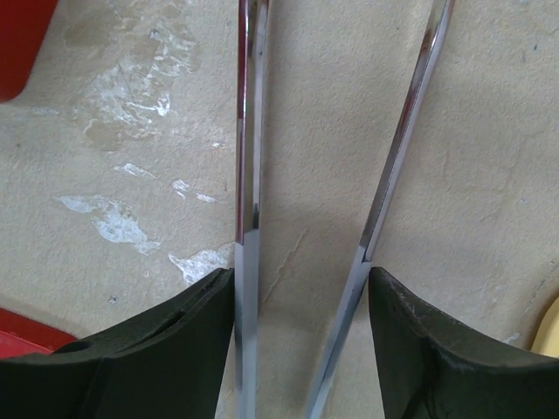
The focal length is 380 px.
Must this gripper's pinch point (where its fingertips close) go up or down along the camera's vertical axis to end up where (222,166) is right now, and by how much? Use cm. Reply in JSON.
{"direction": "up", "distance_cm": 4.3}

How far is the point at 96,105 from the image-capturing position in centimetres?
15.0

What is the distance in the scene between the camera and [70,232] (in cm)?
16.0

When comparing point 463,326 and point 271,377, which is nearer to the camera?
point 463,326

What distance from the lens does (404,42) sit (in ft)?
0.45

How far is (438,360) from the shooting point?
0.06 metres

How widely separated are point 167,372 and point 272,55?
112mm

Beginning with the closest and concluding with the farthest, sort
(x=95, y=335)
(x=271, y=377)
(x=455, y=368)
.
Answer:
(x=455, y=368) < (x=95, y=335) < (x=271, y=377)

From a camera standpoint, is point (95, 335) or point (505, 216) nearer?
point (95, 335)

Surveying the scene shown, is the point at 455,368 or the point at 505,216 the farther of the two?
the point at 505,216

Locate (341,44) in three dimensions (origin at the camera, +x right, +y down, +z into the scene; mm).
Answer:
(24, -62, 139)

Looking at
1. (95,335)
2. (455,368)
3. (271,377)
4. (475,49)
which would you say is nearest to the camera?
(455,368)

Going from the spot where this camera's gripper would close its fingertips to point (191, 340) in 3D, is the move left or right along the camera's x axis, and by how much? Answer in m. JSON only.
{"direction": "left", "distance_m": 0.031}

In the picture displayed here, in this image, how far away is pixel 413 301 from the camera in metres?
0.10

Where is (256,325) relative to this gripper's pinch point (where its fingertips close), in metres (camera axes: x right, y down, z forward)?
(-0.018, 0.023, 0.013)

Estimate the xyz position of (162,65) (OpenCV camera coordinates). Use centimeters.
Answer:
(-4.3, -5.4, 14.5)

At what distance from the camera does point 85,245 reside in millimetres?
160

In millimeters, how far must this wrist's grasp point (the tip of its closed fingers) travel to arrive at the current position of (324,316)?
24

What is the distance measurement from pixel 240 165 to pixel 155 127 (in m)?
0.04

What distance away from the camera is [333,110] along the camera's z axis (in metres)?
0.14

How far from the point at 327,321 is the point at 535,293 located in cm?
9.0

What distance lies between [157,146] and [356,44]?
0.09 m

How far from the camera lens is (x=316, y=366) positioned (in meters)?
0.16

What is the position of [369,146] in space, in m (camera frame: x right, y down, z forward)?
(0.035, -0.025, 0.144)

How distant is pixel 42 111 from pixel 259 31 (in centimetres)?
8.8

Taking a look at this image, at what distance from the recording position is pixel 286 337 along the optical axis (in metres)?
0.16

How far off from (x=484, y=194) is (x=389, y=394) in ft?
0.29
